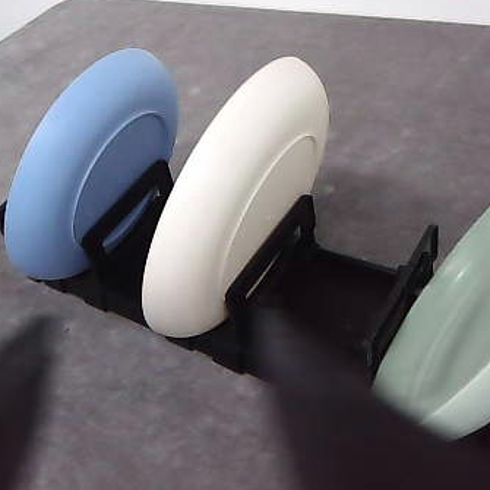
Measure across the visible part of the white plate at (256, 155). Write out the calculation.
True size ≈ 18.3 cm
Edges: (148, 324), (315, 73)
Size in pixels = √((315 - 148)² + (324 - 73)²) = 301 px
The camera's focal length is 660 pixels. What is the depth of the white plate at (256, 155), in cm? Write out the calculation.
Distance from the camera = focal length × true size / size in pixels = 660 × 18.3 / 301 = 40.1 cm
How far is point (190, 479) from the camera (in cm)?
40.8
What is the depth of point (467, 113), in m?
0.604
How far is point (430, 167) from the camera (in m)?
0.564
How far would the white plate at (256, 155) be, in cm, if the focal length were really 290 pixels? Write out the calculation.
Distance from the camera = focal length × true size / size in pixels = 290 × 18.3 / 301 = 17.6 cm
